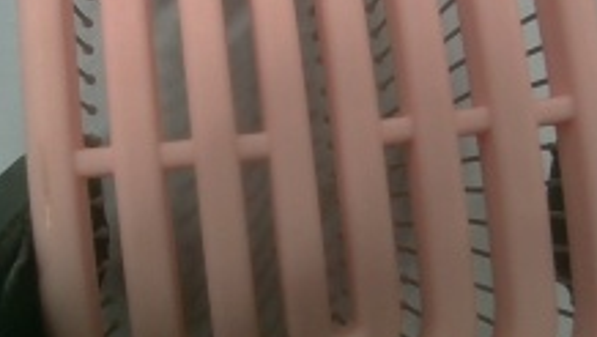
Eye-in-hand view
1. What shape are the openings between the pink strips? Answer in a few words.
Long, narrow slots
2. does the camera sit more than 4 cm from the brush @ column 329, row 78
Yes.
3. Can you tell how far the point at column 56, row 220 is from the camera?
Around 6.4 cm.
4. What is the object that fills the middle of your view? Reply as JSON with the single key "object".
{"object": "vented hairbrush"}
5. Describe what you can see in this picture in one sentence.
A close-up of a pink plastic vented hairbrush, with its dark bristles showing through the gaps between its bars and a blurry grey background behind it.
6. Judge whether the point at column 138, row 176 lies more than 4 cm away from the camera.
Yes.
